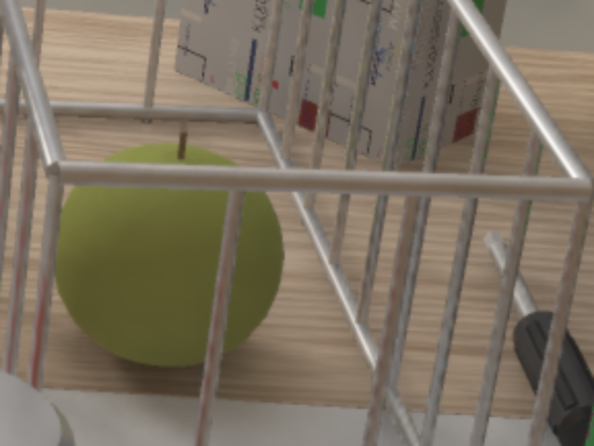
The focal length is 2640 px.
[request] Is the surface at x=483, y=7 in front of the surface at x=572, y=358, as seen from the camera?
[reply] No
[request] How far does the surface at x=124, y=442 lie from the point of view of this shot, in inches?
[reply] 34.9
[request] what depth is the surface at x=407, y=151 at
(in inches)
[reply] 43.9
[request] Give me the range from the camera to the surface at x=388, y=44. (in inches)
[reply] 43.2
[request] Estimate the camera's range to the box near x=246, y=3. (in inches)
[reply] 44.8
